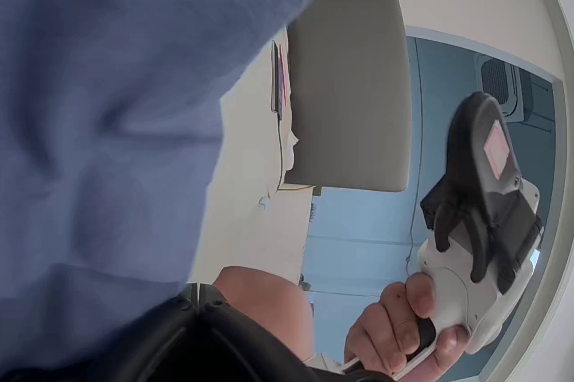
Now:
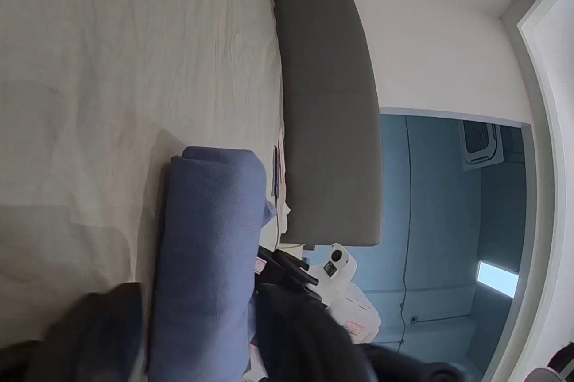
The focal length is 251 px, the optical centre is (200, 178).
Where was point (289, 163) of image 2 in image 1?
[296, 83]
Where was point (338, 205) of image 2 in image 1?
[357, 139]
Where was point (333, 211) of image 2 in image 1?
[351, 146]
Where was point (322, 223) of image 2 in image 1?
[336, 162]
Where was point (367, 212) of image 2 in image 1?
[393, 151]
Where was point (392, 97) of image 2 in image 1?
[415, 17]
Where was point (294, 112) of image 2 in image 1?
[299, 24]
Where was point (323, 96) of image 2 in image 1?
[335, 6]
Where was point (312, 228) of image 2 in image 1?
[324, 167]
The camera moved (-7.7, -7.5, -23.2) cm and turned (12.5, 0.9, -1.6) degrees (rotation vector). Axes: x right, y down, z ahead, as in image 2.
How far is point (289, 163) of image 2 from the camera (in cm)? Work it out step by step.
In image 1: (296, 83)
Lens distortion: too large to triangulate
Depth by eye ≈ 114.1 cm
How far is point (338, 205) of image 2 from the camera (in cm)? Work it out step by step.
In image 1: (357, 139)
Lens distortion: too large to triangulate
Depth by eye ≈ 103.1 cm
